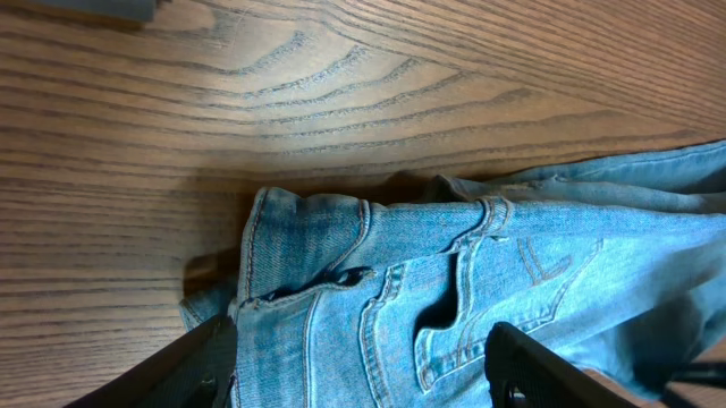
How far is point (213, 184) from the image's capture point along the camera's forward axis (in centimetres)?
17.9

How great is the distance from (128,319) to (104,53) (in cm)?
12.4

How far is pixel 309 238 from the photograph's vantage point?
0.175 m

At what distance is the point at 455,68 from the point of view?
210mm

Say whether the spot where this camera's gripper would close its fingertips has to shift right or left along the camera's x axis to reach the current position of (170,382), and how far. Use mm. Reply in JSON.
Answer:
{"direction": "left", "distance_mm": 33}

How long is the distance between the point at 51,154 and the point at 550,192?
27.9cm

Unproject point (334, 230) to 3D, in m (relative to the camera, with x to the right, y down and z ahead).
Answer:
(-0.015, 0.012, 0.174)

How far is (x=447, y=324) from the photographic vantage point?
233 mm

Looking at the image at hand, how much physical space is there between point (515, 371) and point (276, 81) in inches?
6.17

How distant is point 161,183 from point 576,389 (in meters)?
0.175

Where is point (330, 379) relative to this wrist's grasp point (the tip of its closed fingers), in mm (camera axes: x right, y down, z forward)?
(-18, 61, 104)

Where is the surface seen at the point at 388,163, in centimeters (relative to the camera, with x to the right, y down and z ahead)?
(1.3, -2.4, 21.1)

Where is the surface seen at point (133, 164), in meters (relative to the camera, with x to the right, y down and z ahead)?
(-0.104, -0.018, 0.165)

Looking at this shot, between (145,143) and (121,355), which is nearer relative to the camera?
(145,143)

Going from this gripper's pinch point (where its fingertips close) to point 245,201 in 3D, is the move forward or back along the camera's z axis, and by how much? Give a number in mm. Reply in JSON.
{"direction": "forward", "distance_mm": 92}

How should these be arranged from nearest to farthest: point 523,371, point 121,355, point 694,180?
point 523,371 < point 121,355 < point 694,180

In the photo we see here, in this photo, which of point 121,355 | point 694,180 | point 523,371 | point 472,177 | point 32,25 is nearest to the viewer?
point 523,371

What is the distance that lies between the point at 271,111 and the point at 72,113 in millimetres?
82

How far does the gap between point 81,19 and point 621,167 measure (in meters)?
0.345

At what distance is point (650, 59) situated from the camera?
0.266 meters

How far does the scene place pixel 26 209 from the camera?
6.08 inches

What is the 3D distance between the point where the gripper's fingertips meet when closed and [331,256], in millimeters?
85

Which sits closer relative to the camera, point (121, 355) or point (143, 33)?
point (143, 33)

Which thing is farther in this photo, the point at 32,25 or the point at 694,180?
the point at 694,180

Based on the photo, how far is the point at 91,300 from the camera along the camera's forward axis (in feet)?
0.568

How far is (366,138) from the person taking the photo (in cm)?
20.2

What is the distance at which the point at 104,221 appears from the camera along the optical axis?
0.166 metres
